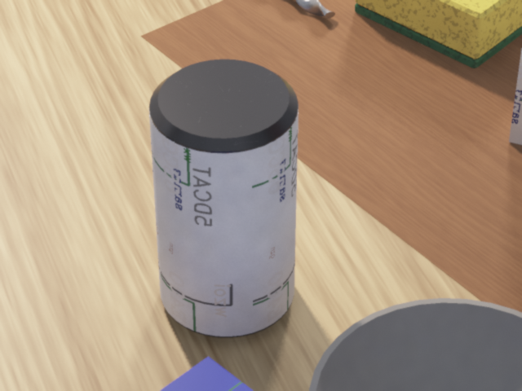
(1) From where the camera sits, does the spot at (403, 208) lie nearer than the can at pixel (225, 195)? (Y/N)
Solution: N
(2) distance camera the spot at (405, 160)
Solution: 81.8 centimeters
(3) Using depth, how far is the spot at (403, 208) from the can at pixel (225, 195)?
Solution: 16.3 centimeters
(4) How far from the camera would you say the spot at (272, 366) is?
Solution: 70.2 centimeters
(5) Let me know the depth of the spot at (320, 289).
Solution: 74.2 centimeters
